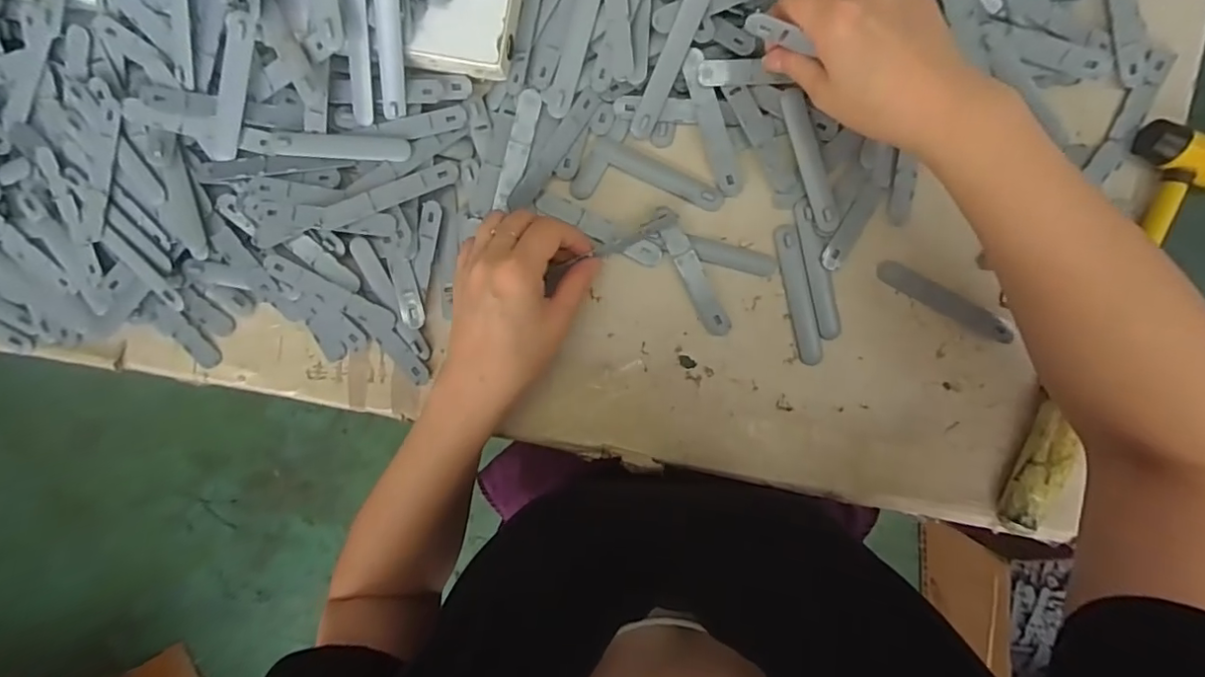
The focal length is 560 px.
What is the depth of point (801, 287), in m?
0.382
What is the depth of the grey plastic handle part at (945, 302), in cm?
36.9
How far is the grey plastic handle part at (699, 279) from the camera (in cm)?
37.8
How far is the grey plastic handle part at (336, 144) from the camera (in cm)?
37.8
